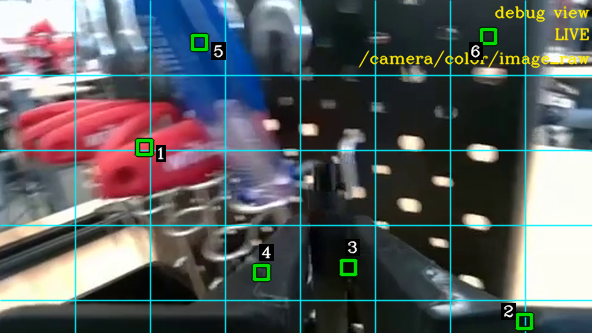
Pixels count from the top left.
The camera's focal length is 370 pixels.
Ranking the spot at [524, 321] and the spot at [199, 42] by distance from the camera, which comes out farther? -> the spot at [199, 42]
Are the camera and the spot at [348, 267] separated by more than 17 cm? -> no
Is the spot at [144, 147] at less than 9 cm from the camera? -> no
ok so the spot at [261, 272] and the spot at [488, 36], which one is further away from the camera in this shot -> the spot at [488, 36]
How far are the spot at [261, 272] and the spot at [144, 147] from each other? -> 9.9 cm
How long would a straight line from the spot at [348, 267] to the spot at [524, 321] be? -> 6.6 cm
